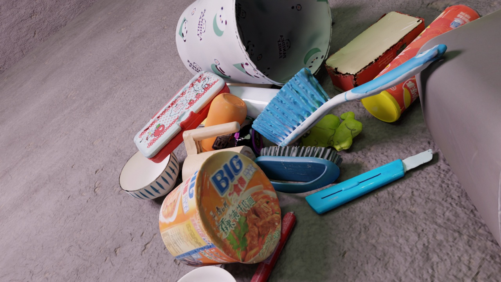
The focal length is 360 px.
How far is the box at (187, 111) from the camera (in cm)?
67.2
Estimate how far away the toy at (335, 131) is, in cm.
58.8
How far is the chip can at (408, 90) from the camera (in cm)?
56.9
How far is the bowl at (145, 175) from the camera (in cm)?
69.6
